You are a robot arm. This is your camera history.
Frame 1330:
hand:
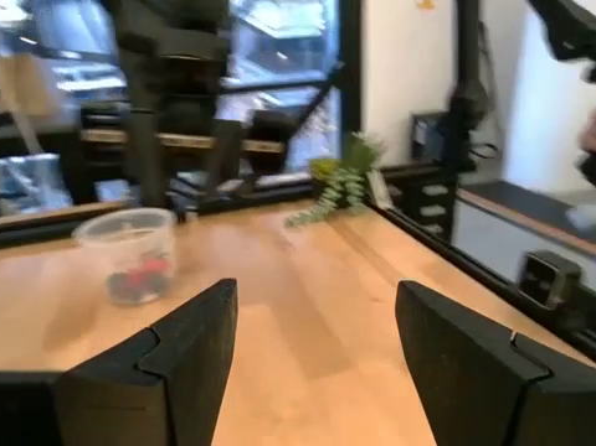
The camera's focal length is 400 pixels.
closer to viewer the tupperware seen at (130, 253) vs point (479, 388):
Point (479, 388).
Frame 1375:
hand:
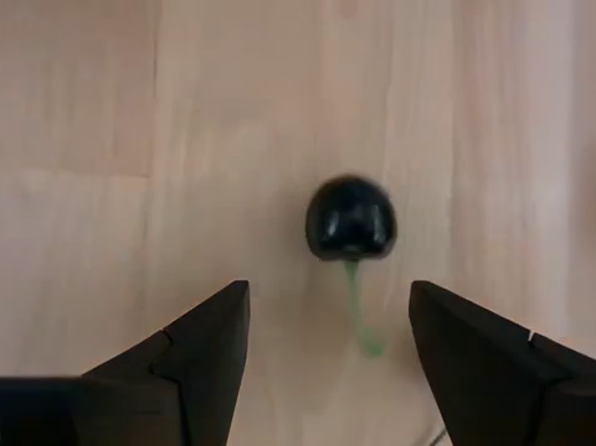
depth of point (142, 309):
109 mm.
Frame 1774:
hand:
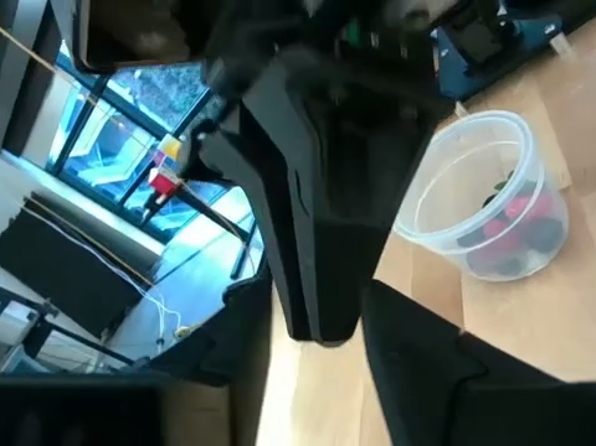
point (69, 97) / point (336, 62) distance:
4328 mm.
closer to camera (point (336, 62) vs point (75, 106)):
Point (336, 62).
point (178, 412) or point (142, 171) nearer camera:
Point (178, 412).
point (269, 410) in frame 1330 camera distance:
304 mm.
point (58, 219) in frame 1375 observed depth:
104 mm.
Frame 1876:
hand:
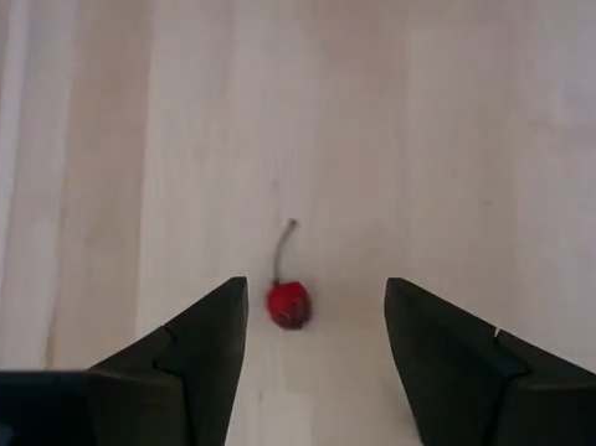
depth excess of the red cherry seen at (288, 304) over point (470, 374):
119 mm.
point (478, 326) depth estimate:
77 mm.
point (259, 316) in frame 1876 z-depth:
203 mm.
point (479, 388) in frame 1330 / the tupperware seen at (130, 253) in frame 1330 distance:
413 mm.
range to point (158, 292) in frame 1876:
210 mm.
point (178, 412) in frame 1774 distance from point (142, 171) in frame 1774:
4493 mm.
